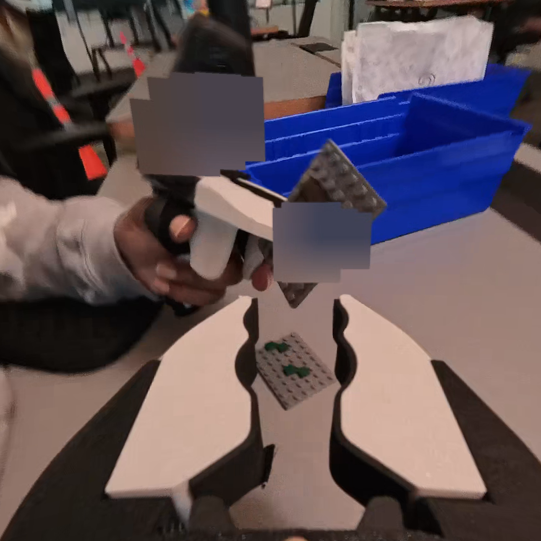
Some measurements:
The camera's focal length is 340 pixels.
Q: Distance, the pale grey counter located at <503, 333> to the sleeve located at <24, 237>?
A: 41.0 centimetres
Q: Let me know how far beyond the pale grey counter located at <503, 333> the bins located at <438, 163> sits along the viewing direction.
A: 9.1 centimetres
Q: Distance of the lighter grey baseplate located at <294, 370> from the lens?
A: 26.5 centimetres
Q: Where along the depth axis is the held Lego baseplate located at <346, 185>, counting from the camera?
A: 15.0 centimetres
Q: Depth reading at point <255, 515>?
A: 18.3 centimetres
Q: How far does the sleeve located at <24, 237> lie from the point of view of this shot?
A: 30.2 centimetres
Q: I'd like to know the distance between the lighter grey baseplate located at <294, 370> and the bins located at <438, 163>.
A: 26.6 centimetres
